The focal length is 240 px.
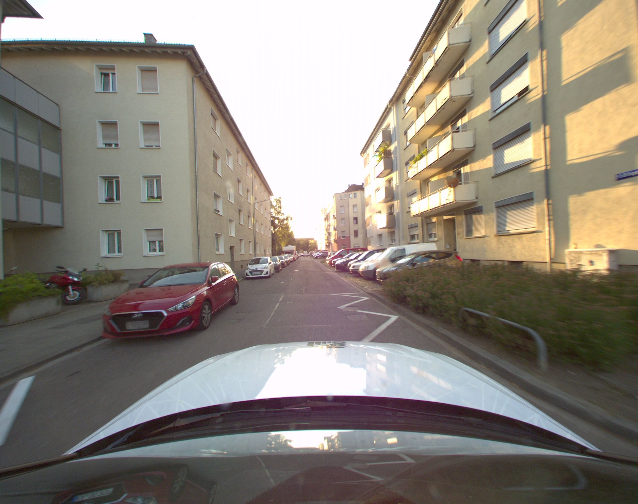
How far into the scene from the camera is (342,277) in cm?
1565

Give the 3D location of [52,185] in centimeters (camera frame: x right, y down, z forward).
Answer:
(-1473, -350, 1297)

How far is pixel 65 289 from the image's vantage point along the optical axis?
733cm

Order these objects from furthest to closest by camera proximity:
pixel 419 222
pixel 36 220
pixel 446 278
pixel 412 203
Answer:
pixel 412 203, pixel 419 222, pixel 36 220, pixel 446 278

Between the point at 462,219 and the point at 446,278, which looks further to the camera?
the point at 462,219

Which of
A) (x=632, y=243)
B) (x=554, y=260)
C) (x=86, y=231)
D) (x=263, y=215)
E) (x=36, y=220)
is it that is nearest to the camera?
(x=632, y=243)

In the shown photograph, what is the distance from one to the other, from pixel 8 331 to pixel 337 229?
62648 mm

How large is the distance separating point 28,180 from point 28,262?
4846 mm

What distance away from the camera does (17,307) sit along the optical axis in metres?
5.68

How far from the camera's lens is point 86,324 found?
5.60m

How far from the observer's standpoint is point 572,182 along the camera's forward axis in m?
8.28

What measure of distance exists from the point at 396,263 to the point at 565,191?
6396 mm

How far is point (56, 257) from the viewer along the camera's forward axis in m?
13.5

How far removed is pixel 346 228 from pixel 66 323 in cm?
6119

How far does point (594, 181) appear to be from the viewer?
7.68 meters

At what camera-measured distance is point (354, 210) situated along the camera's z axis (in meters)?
64.5

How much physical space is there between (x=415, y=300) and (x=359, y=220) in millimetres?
58935

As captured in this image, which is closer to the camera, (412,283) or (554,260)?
(412,283)

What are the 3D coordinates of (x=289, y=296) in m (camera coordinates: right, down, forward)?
(-1.27, 1.71, 9.02)

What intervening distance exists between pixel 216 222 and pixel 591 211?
64.6 feet

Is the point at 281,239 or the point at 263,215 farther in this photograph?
the point at 281,239

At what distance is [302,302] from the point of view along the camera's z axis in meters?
7.82

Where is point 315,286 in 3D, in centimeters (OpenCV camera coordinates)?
(-39, 171, 1140)
